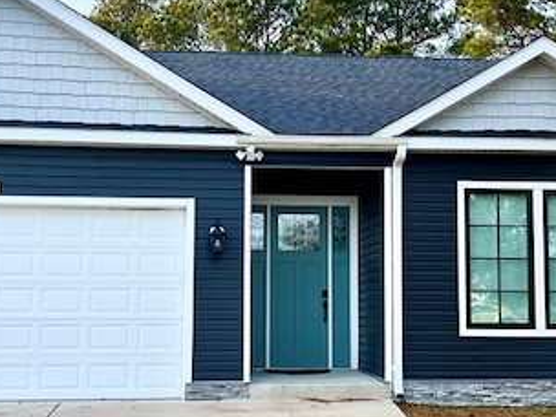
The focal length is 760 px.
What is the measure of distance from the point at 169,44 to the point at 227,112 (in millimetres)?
15864

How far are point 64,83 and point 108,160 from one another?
95cm

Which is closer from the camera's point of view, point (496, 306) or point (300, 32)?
point (496, 306)

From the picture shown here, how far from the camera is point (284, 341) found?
941 centimetres

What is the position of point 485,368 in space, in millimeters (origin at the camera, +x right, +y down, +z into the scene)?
(2247, 1734, 8181)

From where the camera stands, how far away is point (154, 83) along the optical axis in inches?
324

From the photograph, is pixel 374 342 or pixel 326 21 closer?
pixel 374 342

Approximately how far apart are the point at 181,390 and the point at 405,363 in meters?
2.41

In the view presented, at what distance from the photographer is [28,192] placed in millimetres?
8015

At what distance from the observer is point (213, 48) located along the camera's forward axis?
2329cm

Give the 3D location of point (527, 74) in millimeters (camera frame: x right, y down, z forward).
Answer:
(2794, -1503, 8550)

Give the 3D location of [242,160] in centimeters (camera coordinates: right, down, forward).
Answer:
(-39, -53, 824)

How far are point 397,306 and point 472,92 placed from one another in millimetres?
2462

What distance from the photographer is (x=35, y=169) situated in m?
8.06

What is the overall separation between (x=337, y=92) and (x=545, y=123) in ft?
8.78

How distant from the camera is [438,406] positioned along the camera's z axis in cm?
795

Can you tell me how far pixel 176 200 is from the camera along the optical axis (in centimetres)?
820

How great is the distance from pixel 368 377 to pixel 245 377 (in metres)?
1.55

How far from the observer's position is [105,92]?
26.9 feet

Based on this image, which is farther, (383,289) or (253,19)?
(253,19)

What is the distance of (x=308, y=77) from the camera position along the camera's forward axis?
34.5 feet
